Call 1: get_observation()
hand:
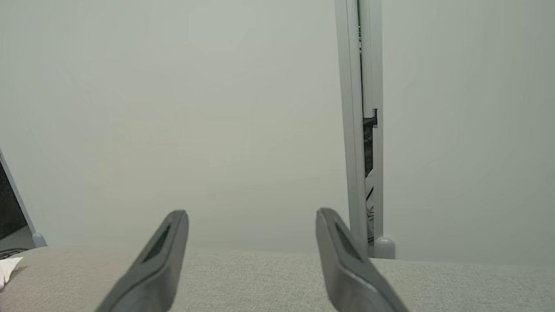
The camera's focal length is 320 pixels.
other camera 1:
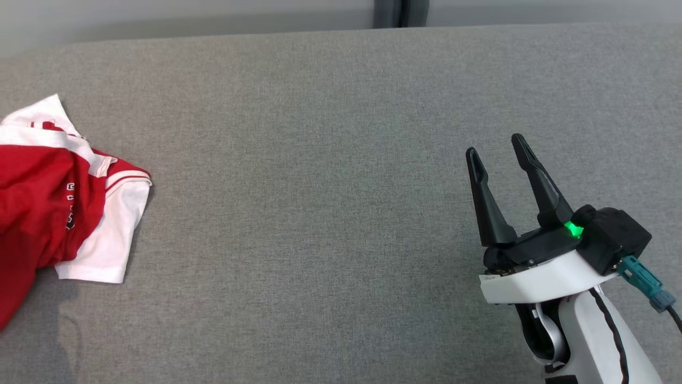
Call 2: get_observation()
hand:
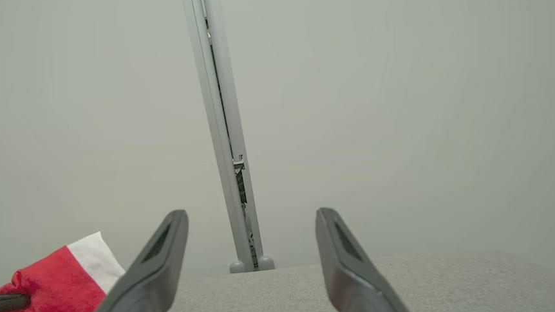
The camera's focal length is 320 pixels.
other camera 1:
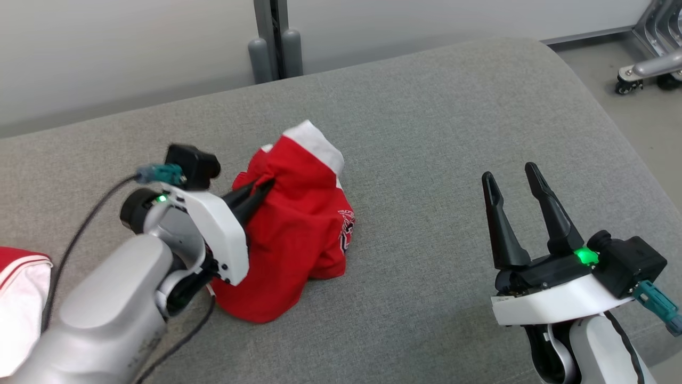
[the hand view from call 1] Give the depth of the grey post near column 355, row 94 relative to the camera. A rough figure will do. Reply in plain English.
In camera coordinates, the grey post near column 355, row 94 has a depth of 59 cm.

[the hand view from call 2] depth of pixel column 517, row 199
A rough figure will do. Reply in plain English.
Looking through the camera, pixel column 517, row 199 is about 74 cm away.

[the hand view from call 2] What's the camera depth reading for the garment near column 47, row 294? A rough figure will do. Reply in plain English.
The scene depth at the garment near column 47, row 294 is 21 cm.

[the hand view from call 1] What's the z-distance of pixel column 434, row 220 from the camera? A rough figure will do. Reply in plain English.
Measured from the camera, pixel column 434, row 220 is 62 cm away.

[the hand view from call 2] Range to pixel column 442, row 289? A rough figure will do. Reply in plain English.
The estimated depth of pixel column 442, row 289 from the camera is 38 cm.

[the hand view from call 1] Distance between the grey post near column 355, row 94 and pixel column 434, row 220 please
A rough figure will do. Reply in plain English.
Pixel column 434, row 220 lies at a distance from the grey post near column 355, row 94 of about 28 cm.

